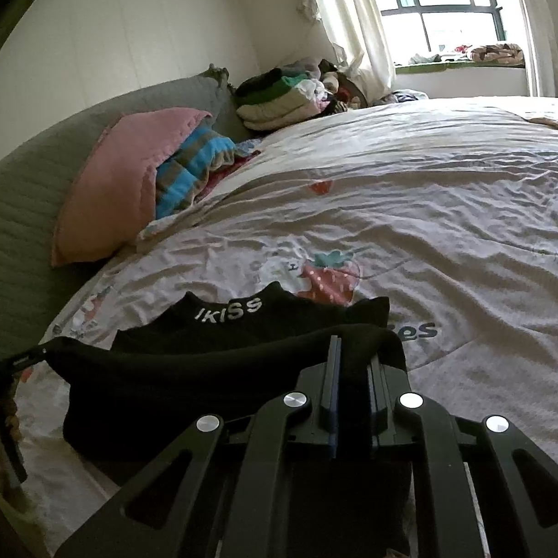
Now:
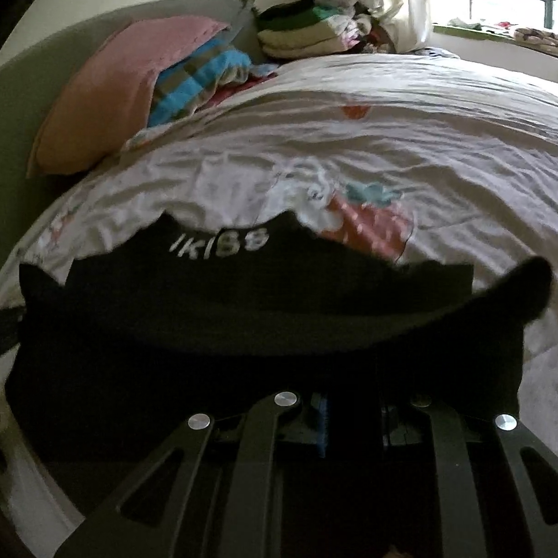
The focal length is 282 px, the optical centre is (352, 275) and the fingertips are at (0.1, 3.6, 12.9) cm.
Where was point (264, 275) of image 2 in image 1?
[261, 327]
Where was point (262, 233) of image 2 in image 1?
[257, 300]
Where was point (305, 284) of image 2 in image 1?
[286, 329]
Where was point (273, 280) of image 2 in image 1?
[267, 329]
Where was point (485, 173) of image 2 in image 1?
[419, 221]
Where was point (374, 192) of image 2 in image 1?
[333, 257]
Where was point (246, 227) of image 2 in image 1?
[246, 297]
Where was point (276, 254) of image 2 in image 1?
[268, 313]
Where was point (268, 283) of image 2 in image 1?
[264, 331]
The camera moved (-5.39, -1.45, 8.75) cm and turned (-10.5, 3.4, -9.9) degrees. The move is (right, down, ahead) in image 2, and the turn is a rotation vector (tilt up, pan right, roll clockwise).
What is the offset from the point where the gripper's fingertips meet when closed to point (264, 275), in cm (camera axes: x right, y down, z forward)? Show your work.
Match in image 1: (261, 327)
Lens distortion: too large to triangulate
Estimated depth ≈ 18.4 cm
Right of the camera ≈ -5.9 cm
Down from the camera ≈ 0.0 cm
Offset = (right, down, depth) - fingertips = (-5.9, 0.0, 18.4) - (0.1, 3.6, 12.9) = (-6.0, -3.6, 5.5) cm
Between the fingers? no
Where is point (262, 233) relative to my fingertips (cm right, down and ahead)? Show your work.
Match in image 1: (257, 300)
Lens distortion: too large to triangulate
Estimated depth ≈ 21.3 cm
Right of the camera ≈ -7.1 cm
Down from the camera ≈ -3.4 cm
Offset = (right, down, depth) - fingertips = (-7.1, -3.4, 21.3) - (0.1, 3.6, 12.9) = (-7.2, -7.0, 8.4) cm
Between the fingers? no
